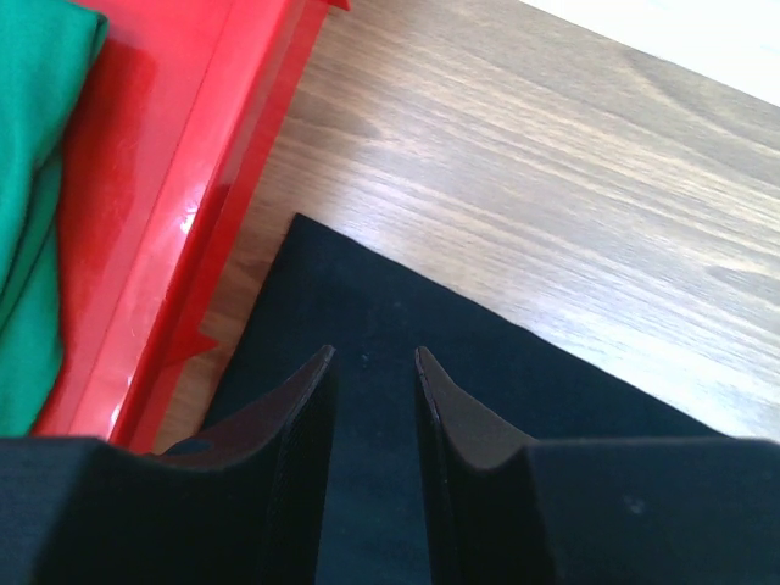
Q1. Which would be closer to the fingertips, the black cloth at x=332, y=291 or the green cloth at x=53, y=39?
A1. black cloth

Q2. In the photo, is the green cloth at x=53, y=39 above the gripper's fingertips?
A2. yes

